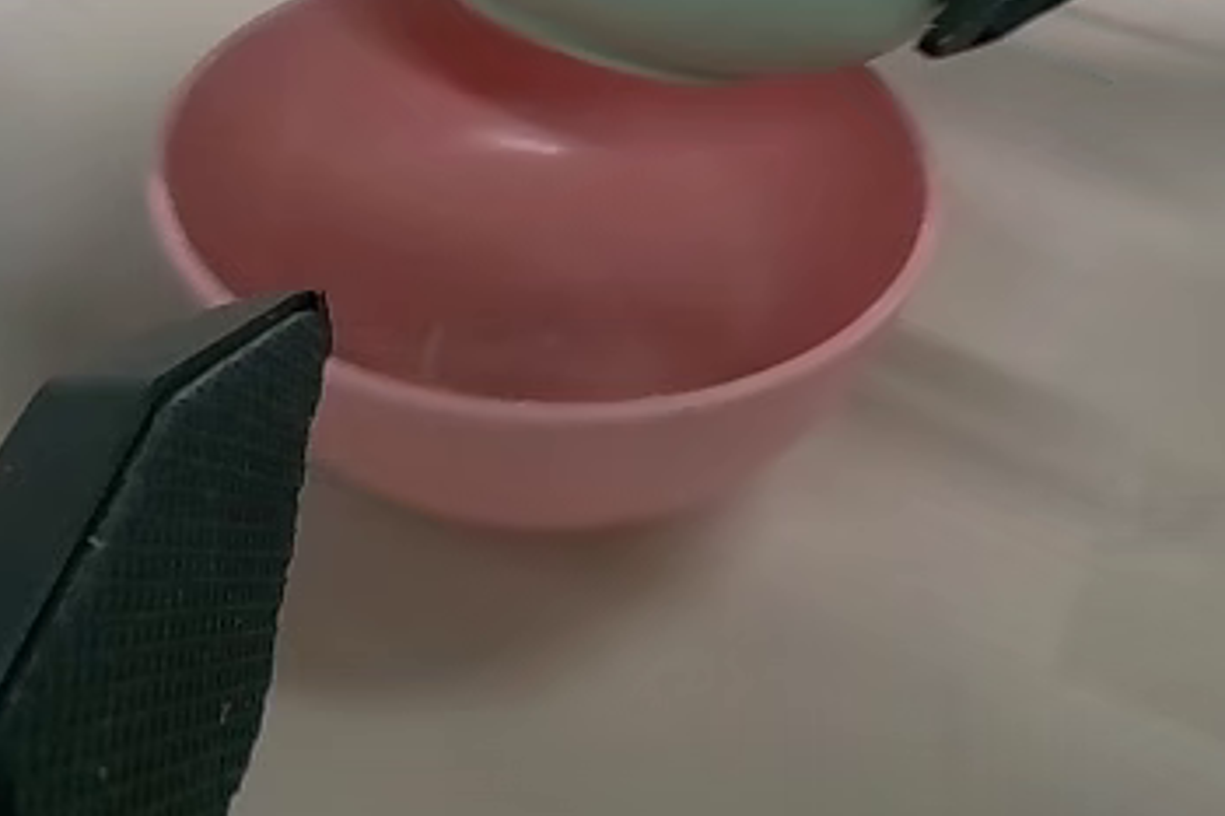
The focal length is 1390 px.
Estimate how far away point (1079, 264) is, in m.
0.310
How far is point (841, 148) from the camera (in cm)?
26.5
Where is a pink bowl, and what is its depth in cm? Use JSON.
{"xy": [610, 285], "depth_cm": 28.1}
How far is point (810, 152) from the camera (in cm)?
27.2
